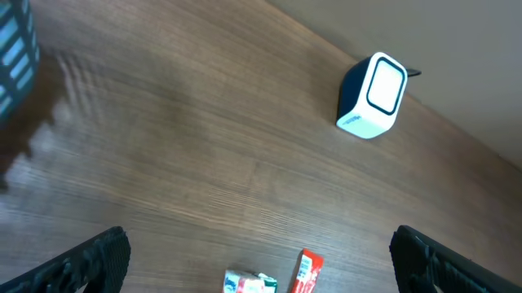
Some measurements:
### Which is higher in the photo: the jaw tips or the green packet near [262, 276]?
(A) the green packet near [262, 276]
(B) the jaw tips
B

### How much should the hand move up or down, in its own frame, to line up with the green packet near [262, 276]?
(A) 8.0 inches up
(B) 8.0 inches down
B

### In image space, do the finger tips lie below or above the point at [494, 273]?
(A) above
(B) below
A

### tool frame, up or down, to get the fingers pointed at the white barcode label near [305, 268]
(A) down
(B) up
A

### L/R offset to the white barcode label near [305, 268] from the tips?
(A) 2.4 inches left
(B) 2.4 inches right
B

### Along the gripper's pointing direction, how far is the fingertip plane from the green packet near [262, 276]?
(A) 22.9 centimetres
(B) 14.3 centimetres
B

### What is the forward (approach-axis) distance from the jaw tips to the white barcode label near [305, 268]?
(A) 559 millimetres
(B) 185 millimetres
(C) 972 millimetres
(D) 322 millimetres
B

